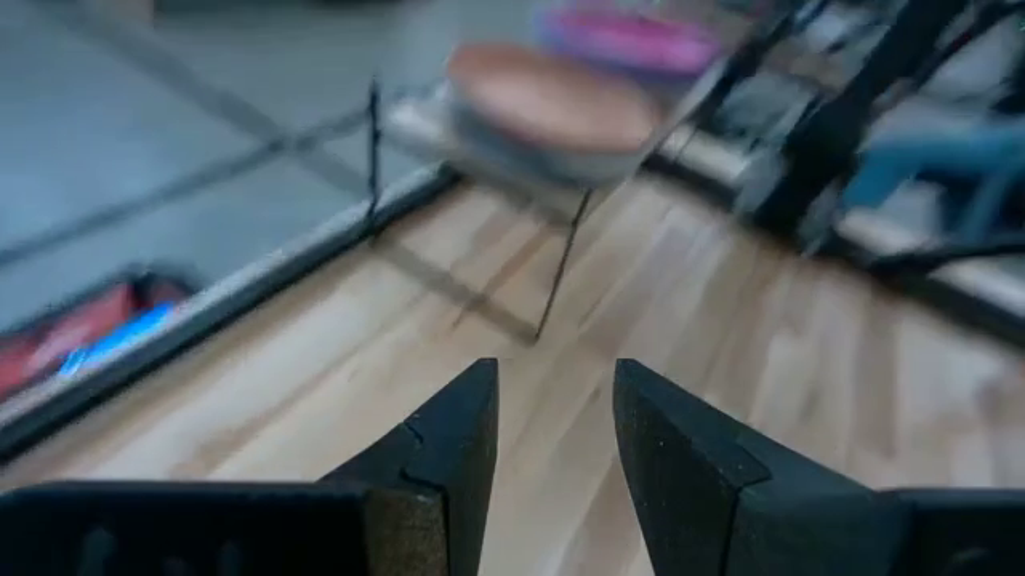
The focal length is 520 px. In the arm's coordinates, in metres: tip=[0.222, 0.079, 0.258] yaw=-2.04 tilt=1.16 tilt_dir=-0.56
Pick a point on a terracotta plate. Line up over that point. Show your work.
Terracotta plate: at (564, 106)
Spot straight below the gripper: below the image
Offset right in the image: about 0.046 m
Offset up in the image: about 0.338 m
Image right, in the arm's axes = (cos(yaw), sin(yaw)) = (cos(-2.04), sin(-2.04)) = (-0.452, -0.892)
Image up, in the arm's axes = (-sin(yaw), cos(yaw)) = (0.892, -0.452)
Move = offset right * image right + offset up * image up = 0.046 * (-0.452, -0.892) + 0.338 * (0.892, -0.452) = (0.281, -0.194) m
New position = tip + move = (0.222, 0.079) + (0.281, -0.194) = (0.503, -0.115) m
Length of the move = sqrt(0.281^2 + (-0.194)^2) = 0.341 m
Lined up already (within 0.02 m)? 0.341 >= 0.02, so no
